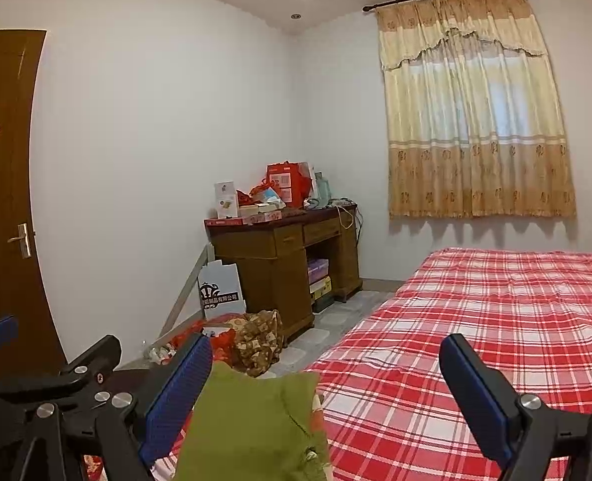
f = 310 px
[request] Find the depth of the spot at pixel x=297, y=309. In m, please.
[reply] approx. 1.88 metres
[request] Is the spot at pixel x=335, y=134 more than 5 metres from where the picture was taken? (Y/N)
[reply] N
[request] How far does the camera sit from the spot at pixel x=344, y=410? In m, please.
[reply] approx. 0.40 metres
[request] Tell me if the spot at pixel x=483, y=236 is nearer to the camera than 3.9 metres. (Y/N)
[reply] Y
